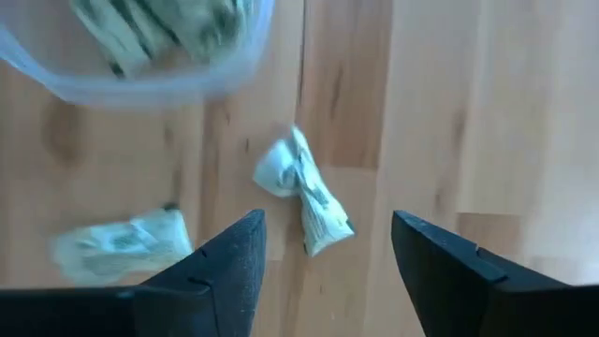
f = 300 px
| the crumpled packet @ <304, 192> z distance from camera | 14.4 cm. |
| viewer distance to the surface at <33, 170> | 14.4 cm. |
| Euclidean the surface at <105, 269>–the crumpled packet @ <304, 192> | 10.3 cm. |
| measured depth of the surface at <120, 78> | 14.3 cm. |
